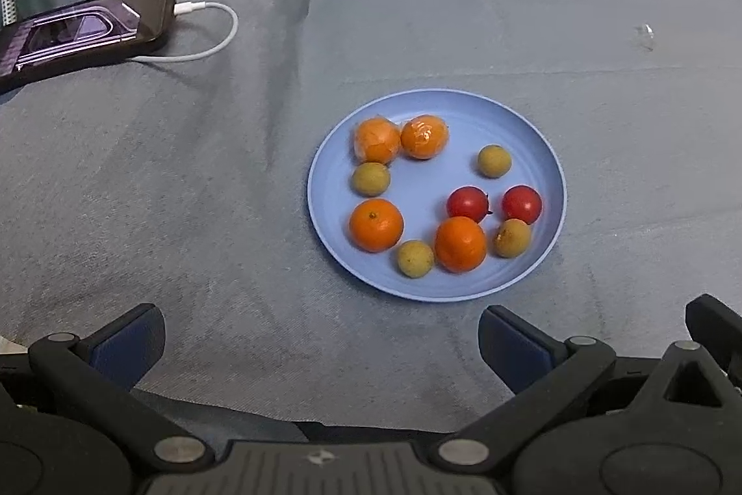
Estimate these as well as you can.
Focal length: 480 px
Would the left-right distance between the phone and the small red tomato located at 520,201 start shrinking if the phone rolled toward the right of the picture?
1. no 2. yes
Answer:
2
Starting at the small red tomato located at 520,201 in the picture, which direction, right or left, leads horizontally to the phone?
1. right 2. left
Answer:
2
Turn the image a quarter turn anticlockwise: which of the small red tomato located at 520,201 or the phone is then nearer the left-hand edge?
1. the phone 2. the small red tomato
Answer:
1
